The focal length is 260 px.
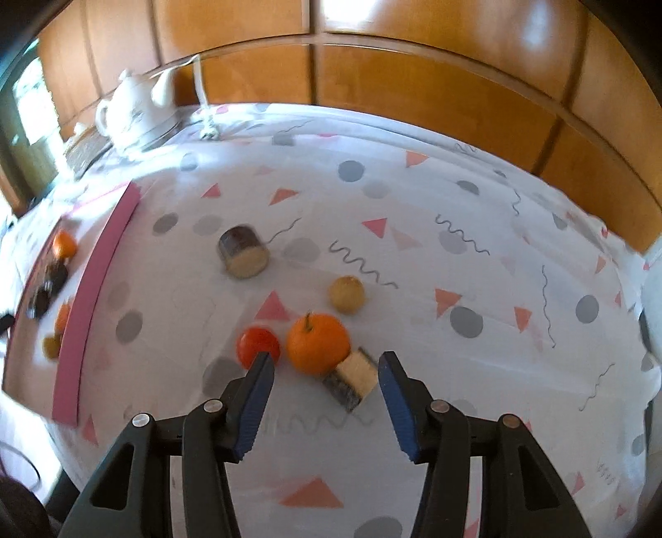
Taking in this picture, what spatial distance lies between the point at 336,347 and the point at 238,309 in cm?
8.5

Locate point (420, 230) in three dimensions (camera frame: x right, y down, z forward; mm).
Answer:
(93, -57, 233)

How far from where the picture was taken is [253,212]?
0.240m

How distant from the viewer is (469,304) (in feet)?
0.621

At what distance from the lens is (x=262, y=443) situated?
0.440ft

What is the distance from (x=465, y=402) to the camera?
14.8cm

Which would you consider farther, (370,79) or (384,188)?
(370,79)

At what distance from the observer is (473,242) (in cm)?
22.7

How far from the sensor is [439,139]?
304 mm

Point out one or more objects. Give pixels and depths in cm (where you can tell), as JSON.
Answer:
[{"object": "yellow round fruit", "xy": [346, 294], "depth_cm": 17.5}, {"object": "orange", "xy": [317, 344], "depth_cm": 14.0}, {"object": "red tomato", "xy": [257, 346]}]

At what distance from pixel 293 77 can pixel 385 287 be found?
382 millimetres

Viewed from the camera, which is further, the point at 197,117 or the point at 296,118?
the point at 197,117

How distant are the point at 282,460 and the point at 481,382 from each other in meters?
0.148

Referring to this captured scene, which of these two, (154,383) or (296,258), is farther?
(296,258)

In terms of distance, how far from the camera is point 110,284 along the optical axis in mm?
189

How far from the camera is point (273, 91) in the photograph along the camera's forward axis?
0.342 metres

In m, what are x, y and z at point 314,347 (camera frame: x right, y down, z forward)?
(-0.006, 0.033, 0.140)

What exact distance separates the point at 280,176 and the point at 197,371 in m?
0.225
